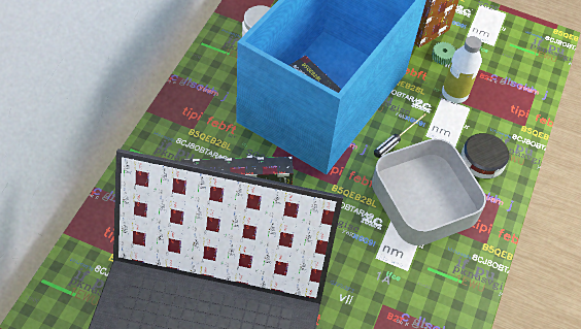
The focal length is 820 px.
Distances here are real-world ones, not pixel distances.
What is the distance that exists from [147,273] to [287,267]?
23.2 cm

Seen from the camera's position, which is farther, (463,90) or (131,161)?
(463,90)

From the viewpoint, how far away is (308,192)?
3.995 feet

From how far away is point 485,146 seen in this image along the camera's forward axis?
4.911ft

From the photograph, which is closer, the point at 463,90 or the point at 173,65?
the point at 463,90

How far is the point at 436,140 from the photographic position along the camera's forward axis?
4.861 feet

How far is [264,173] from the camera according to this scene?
1.422 m

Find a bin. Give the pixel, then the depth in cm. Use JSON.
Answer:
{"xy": [428, 191], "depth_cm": 147.3}

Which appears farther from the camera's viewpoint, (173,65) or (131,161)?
(173,65)

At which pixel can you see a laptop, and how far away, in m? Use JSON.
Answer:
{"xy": [206, 293], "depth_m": 1.324}

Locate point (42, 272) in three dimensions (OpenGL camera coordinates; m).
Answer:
(-0.401, -0.175, -1.341)

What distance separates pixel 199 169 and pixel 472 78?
1.963 ft

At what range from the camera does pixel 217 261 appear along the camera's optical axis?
1.314 meters

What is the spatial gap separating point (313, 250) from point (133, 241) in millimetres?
292

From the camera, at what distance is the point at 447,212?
1450mm

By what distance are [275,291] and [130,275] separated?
0.776 feet

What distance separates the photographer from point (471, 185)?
1.452m

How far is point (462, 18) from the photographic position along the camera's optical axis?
1.727m

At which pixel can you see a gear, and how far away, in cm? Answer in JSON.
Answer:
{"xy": [443, 53], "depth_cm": 164.2}

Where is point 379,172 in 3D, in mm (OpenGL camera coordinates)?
(163, -15, -1489)
